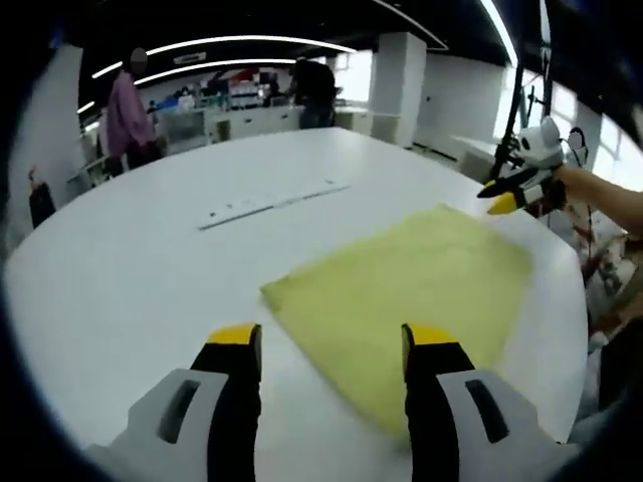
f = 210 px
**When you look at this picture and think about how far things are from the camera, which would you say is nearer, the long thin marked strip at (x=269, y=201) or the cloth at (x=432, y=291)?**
the cloth

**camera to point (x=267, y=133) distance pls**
1999 mm

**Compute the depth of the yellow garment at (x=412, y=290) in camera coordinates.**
205 mm

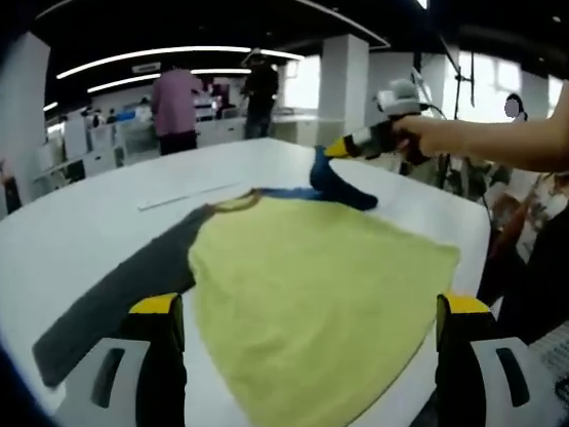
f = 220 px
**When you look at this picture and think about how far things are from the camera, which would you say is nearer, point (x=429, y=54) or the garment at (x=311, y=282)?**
the garment at (x=311, y=282)

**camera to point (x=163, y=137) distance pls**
1652 mm

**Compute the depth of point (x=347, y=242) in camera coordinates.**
324 mm

